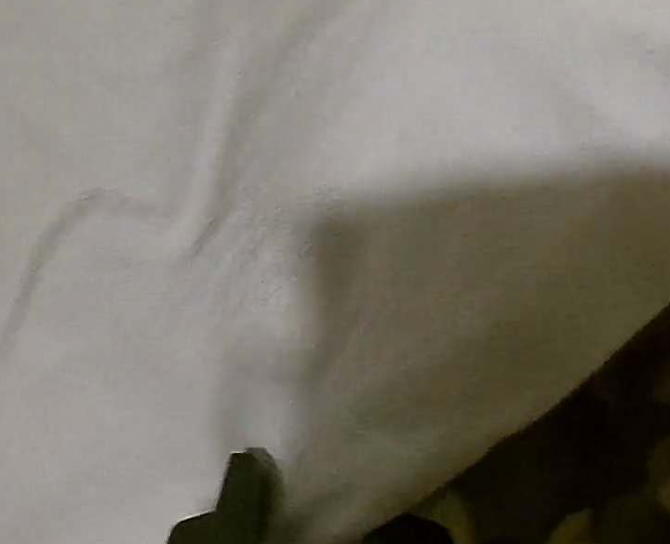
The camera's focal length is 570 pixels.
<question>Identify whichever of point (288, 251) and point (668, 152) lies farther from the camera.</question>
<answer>point (288, 251)</answer>
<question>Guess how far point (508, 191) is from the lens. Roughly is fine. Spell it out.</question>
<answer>eighty-four millimetres</answer>
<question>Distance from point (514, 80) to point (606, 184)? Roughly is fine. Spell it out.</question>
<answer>twenty-one millimetres</answer>
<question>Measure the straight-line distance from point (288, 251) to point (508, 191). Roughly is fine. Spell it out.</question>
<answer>thirty-nine millimetres</answer>
